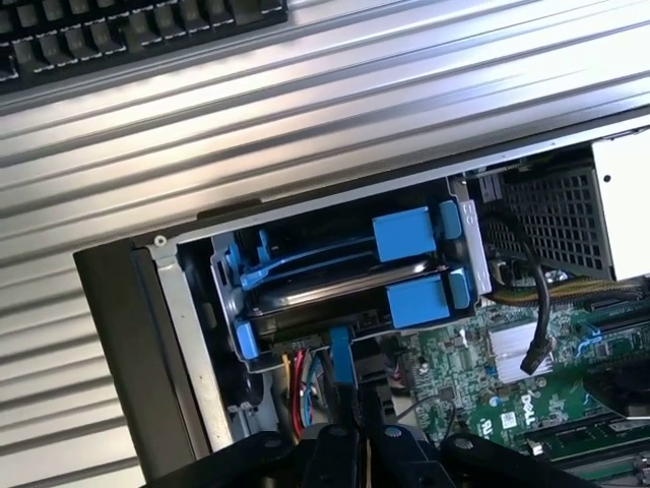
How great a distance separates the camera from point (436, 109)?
335 mm

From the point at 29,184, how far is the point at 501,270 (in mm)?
397

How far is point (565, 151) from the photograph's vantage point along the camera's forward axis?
7.46 inches

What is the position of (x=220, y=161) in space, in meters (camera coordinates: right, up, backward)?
(-0.087, 0.074, -0.338)

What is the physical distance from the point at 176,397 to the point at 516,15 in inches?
14.76

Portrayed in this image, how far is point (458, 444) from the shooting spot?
0.317ft

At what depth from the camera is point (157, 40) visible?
0.303 m

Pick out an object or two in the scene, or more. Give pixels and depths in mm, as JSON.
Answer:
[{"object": "disk", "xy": [336, 295], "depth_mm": 191}]

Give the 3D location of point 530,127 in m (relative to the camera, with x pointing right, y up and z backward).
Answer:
(0.175, 0.103, -0.337)

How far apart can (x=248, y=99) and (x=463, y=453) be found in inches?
12.23

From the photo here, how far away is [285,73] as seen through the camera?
1.084ft

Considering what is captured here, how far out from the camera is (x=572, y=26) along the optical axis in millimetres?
329

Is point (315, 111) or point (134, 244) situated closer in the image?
point (134, 244)

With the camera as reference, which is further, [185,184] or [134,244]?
[185,184]

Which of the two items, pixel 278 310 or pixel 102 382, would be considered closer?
pixel 278 310

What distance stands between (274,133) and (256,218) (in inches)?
7.40

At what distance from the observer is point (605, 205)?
172mm

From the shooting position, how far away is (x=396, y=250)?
0.184 meters
